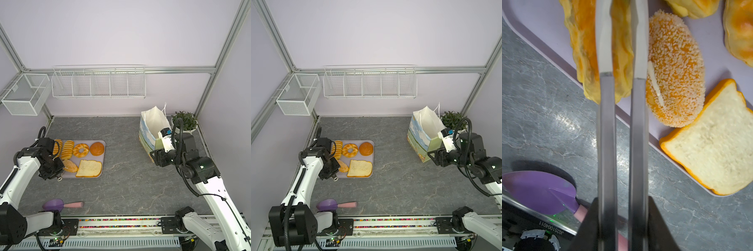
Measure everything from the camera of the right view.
distance from fingertips to the long loaf located at (582, 39):
118 millimetres.
L/R of the toast slice located at (720, 143) w.r.t. gripper:
Right.
sideways move to the seeded bun located at (676, 68):
50 millimetres to the right.
the toast slice located at (720, 143) forward offset from the fingertips along the gripper's pointing direction:
96 millimetres.
